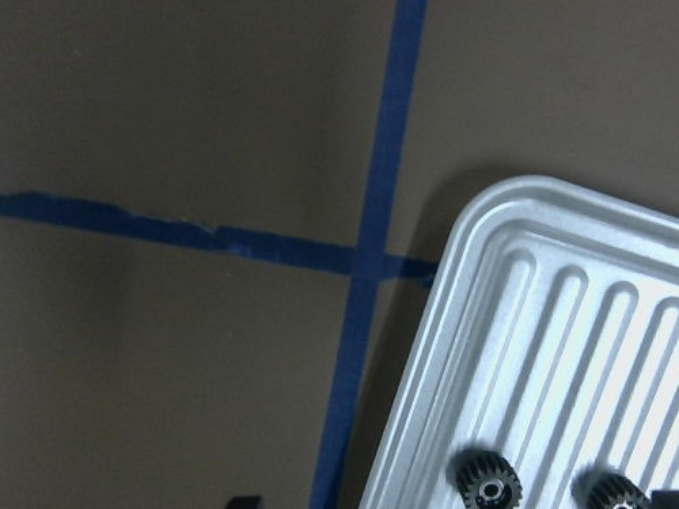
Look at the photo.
How much does the wrist need to advance for the fingertips to be even with the small black toothed bearing gear seen at (x=489, y=485), in metres? Digits only.
Answer:
0.071
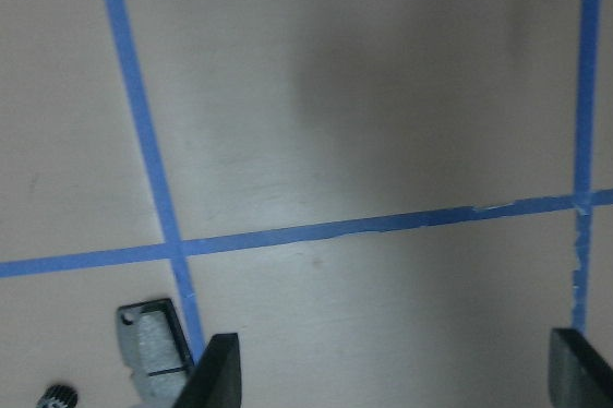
How much does the wrist need to advance for the fingertips to be even with the small black toothed bearing gear seen at (x=57, y=404), in metres? Digits only.
Answer:
0.150
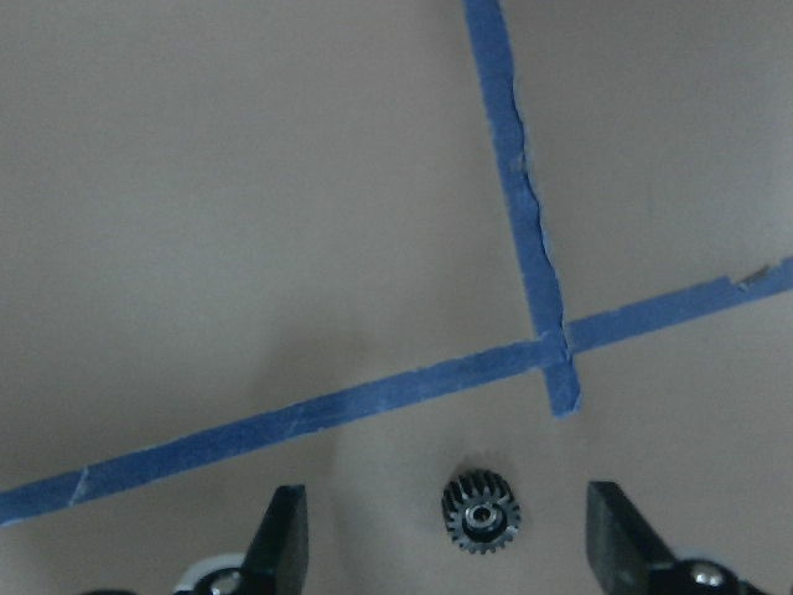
How much does the wrist need to advance for the fingertips to be even with the small black toothed bearing gear seen at (x=480, y=507), in metres? Digits only.
Answer:
0.007
